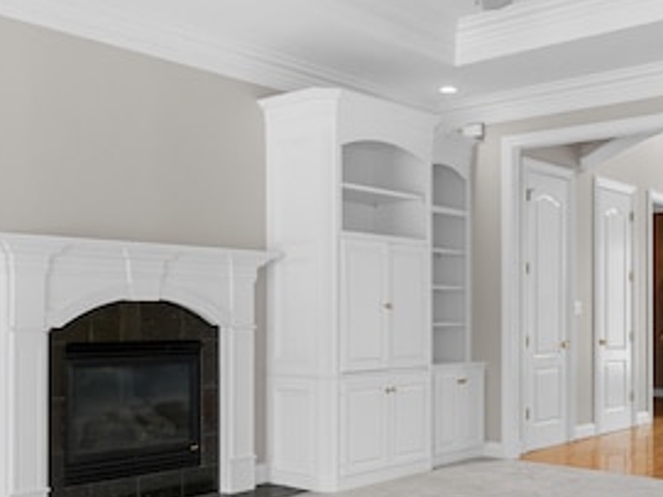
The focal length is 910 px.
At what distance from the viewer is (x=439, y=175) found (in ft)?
22.7

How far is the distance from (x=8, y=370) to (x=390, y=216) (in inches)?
114

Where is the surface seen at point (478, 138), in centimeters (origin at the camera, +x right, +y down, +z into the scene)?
(112, -83, 689)

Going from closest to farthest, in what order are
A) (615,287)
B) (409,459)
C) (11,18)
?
(11,18)
(409,459)
(615,287)

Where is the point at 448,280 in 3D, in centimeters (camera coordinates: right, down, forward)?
(91, 25, 691)

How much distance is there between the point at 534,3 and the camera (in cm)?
551

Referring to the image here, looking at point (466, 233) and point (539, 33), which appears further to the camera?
point (466, 233)

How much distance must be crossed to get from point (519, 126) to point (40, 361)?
3.77 metres

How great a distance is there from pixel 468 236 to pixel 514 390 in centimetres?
122

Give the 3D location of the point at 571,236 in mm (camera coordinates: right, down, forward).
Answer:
(2034, -104, 7552)

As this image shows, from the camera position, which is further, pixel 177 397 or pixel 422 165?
pixel 422 165

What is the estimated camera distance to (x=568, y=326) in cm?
744

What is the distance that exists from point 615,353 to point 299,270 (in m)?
3.77

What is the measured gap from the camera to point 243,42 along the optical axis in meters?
5.70

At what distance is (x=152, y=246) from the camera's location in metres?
5.07

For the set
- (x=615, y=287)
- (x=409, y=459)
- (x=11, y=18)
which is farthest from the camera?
(x=615, y=287)

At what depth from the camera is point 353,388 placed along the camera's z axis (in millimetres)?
5613

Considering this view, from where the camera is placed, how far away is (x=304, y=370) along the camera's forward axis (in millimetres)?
5673

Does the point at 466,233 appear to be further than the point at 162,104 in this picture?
Yes

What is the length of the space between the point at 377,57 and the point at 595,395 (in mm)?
3780

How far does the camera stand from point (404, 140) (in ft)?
20.0

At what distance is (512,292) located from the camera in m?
6.77

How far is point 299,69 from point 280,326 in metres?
1.67
